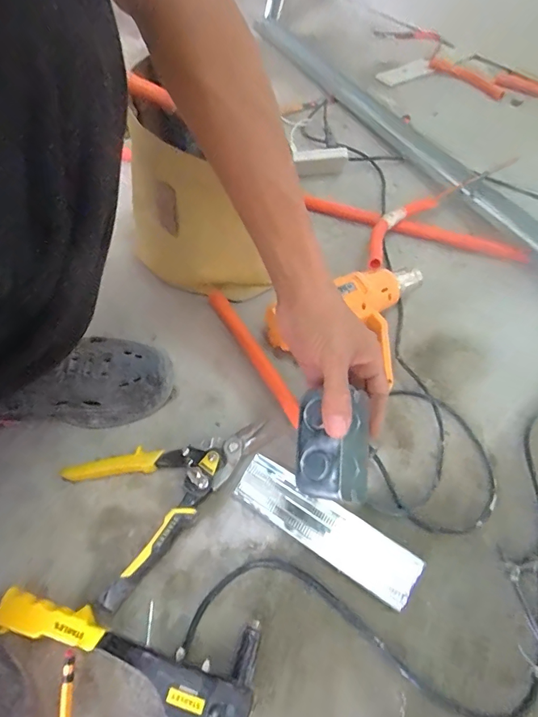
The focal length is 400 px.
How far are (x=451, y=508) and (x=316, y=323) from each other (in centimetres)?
28.3

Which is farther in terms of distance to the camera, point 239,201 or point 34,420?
point 34,420

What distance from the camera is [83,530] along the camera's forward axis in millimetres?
439

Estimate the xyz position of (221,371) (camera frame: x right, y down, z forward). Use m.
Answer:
(-0.065, 0.018, 0.551)

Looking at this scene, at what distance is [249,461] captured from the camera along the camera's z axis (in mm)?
473

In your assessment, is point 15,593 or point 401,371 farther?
point 401,371

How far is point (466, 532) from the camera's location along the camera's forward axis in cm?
43.9

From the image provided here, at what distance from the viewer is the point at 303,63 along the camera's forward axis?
1.18 meters

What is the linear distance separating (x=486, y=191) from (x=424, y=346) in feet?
1.19

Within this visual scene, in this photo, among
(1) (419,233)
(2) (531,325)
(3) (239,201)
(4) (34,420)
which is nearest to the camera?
(3) (239,201)

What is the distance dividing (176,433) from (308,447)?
215mm

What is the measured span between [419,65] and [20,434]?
4.389ft

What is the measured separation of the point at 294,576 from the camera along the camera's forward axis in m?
0.41

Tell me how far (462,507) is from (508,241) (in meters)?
0.49

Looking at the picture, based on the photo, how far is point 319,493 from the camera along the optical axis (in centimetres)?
33.7

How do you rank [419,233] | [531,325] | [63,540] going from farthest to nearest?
1. [419,233]
2. [531,325]
3. [63,540]

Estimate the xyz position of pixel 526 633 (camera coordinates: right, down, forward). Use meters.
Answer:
(0.250, 0.267, 0.392)

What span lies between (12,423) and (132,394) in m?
0.15

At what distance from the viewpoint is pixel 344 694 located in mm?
366

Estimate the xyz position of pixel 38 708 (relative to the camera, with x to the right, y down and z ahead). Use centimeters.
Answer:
(-20.2, 30.7, 35.4)

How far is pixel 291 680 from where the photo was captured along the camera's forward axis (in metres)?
0.37

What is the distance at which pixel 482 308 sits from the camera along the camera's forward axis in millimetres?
681

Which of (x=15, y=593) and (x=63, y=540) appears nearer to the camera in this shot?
(x=15, y=593)
